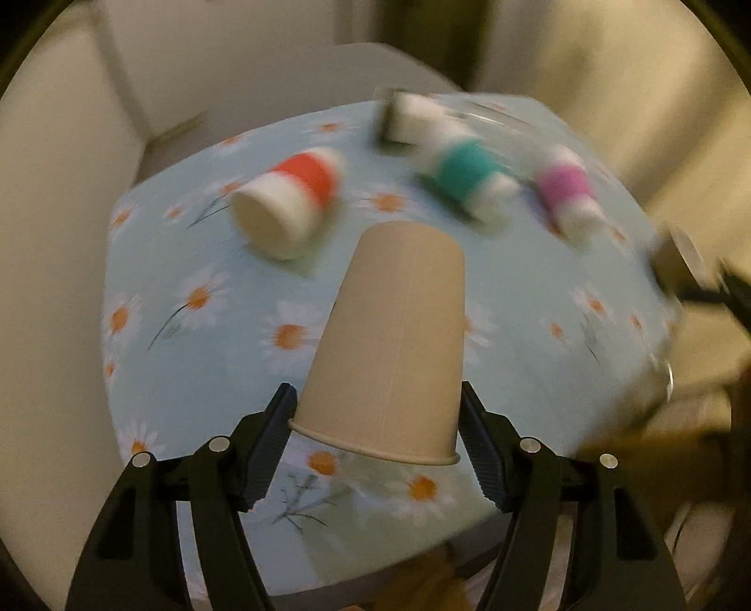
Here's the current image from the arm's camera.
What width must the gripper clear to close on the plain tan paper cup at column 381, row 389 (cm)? 5.0
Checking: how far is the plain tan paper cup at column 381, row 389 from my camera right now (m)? 0.084
